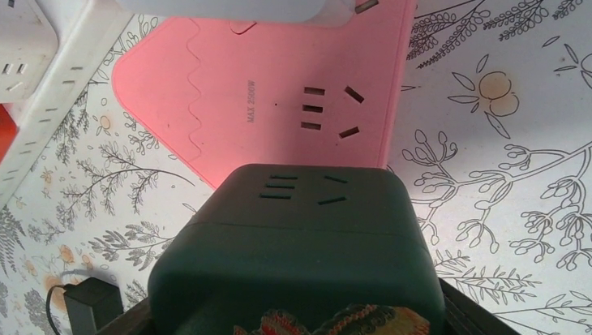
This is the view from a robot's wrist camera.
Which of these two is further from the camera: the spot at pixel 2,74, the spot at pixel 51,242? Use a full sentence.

Between the spot at pixel 51,242 and the spot at pixel 2,74, the one that lies farther from the camera is the spot at pixel 51,242.

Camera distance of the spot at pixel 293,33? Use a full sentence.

The distance from the camera to the spot at pixel 293,33 is 4.7 inches.

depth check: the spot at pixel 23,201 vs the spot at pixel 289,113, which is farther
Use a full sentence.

Out of the spot at pixel 23,201 and the spot at pixel 289,113, the one further from the camera is the spot at pixel 23,201.

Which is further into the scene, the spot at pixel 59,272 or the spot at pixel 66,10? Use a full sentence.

For the spot at pixel 59,272 versus the spot at pixel 66,10, the deeper object is the spot at pixel 59,272.

